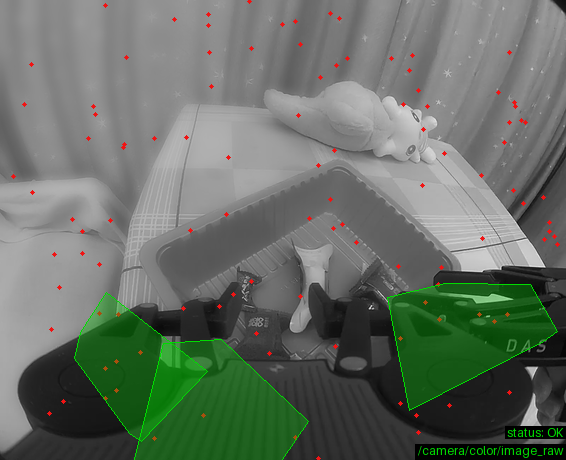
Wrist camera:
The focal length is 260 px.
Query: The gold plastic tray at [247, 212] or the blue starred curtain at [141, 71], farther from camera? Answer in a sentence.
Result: When the gold plastic tray at [247, 212] and the blue starred curtain at [141, 71] are compared by camera distance, the farther is the blue starred curtain.
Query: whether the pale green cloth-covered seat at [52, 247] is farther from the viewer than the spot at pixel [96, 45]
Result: Yes.
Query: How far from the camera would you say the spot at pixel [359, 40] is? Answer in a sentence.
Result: Relative to the camera, the spot at pixel [359, 40] sits at a depth of 0.480 m.
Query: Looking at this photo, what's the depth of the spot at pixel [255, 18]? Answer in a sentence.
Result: The spot at pixel [255, 18] is at a depth of 0.464 m.
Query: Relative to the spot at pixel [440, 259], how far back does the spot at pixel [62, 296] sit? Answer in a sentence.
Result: In this image, the spot at pixel [62, 296] is behind the spot at pixel [440, 259] by roughly 0.241 m.
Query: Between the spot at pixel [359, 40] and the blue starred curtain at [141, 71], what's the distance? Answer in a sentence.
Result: The distance separating the spot at pixel [359, 40] and the blue starred curtain at [141, 71] is roughly 0.530 m.
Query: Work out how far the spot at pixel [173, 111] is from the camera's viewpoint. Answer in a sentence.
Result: Relative to the camera, the spot at pixel [173, 111] sits at a depth of 0.608 m.
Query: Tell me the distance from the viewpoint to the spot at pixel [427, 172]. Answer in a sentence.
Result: Along the camera's viewing axis, the spot at pixel [427, 172] is 0.515 m out.
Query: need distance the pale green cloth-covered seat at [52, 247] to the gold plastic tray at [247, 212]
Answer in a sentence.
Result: From the pale green cloth-covered seat at [52, 247] to the gold plastic tray at [247, 212] it is 0.745 m.
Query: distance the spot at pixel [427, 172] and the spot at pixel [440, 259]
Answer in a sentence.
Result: Measured in 3D, the distance from the spot at pixel [427, 172] to the spot at pixel [440, 259] is 0.329 m.
